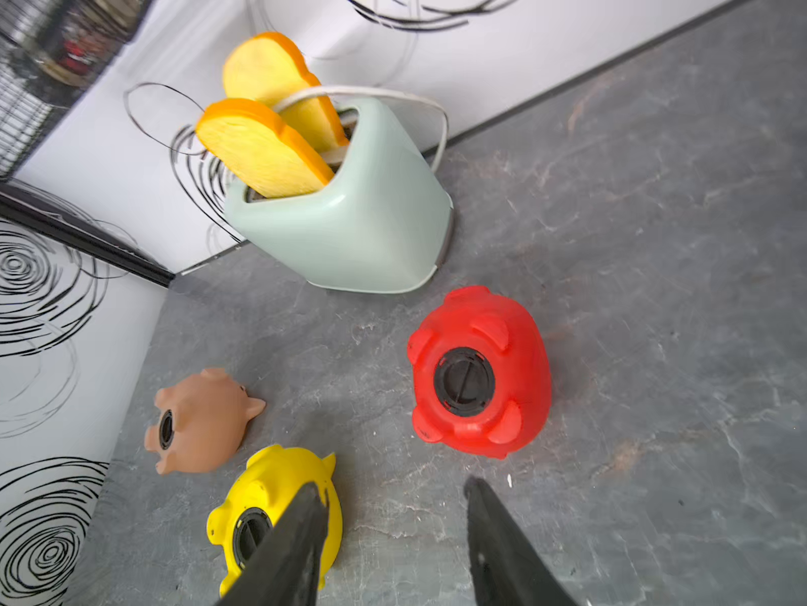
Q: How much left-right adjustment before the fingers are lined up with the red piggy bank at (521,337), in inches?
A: right: 3.4
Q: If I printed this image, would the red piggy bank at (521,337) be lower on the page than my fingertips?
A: no
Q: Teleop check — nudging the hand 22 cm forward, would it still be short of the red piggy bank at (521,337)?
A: no
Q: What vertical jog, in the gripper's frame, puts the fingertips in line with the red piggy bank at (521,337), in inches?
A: down: 1.4
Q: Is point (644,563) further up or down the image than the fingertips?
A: down
